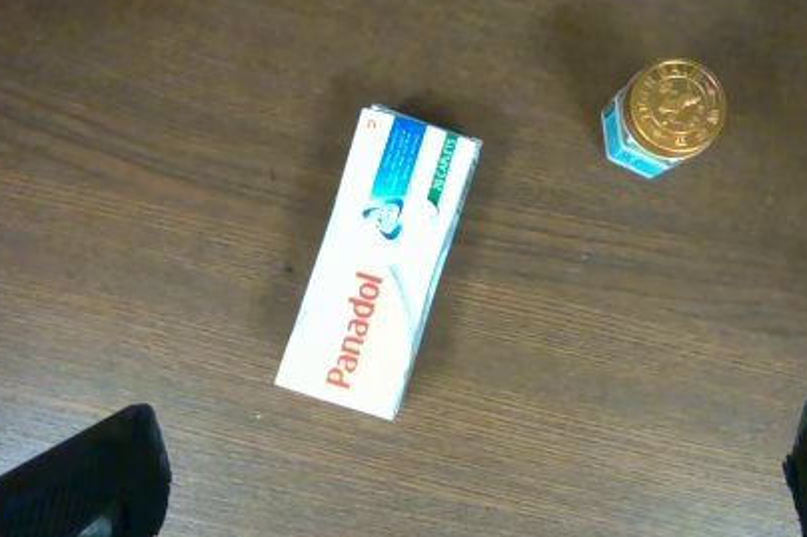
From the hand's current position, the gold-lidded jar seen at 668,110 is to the right.
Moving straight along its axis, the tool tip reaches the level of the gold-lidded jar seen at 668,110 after 0.175 m.
